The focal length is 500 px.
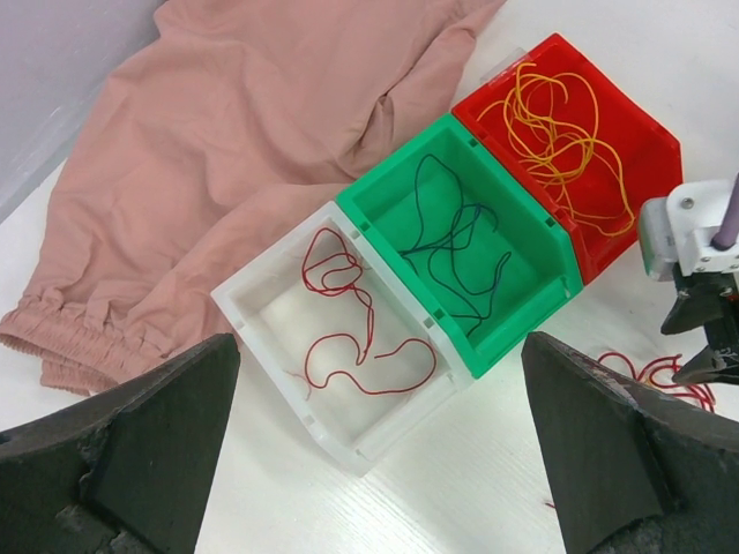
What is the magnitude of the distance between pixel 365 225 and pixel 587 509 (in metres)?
0.304

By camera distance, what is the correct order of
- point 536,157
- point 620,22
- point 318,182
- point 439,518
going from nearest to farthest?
point 439,518 < point 536,157 < point 318,182 < point 620,22

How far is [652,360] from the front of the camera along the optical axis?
0.422 m

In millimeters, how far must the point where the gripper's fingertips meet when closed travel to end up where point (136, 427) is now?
75

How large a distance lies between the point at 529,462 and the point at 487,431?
42mm

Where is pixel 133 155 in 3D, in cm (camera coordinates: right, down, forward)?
(-22.6, -11.7, 48.5)

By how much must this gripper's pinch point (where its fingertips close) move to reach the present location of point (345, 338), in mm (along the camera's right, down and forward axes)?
(-24, 36, 295)

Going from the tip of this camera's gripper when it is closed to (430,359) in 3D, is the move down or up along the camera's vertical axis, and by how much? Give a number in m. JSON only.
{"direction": "down", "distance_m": 0.053}

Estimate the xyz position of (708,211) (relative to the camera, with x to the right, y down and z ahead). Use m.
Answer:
(0.174, -0.033, 0.248)

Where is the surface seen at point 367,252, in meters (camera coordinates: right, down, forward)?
(-0.001, -0.019, 0.384)

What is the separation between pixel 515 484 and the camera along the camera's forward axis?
40.8 centimetres

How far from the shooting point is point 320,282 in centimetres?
45.5

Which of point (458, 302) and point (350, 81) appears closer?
point (458, 302)

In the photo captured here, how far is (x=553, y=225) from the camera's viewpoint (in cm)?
37.7

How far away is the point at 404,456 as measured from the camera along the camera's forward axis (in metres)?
0.420

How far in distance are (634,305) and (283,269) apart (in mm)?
309

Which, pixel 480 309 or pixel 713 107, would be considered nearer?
pixel 480 309

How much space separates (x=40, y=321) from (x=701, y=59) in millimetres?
659

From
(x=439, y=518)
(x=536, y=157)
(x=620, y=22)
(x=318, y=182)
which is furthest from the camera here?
(x=620, y=22)

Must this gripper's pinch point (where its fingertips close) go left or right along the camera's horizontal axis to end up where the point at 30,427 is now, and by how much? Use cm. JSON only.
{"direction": "left", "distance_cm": 5.9}

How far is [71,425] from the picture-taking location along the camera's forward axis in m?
0.083

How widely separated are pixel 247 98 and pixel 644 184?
1.221 ft

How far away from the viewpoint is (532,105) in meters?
0.434

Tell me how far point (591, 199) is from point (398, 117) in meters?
0.194

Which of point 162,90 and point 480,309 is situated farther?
point 162,90

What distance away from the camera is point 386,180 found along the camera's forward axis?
411 mm

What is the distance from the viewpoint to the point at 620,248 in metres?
0.410
